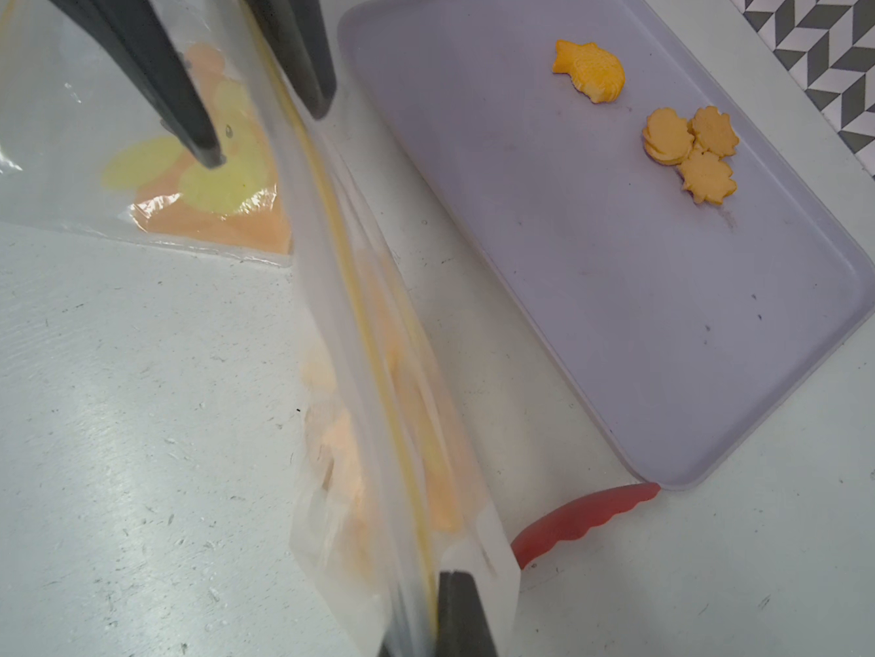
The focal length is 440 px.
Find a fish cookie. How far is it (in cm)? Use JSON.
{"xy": [593, 69], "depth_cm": 35.8}
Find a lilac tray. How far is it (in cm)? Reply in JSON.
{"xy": [689, 306], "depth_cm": 31.4}
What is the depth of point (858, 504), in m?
0.287
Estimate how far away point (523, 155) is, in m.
0.333
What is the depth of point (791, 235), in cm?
35.1
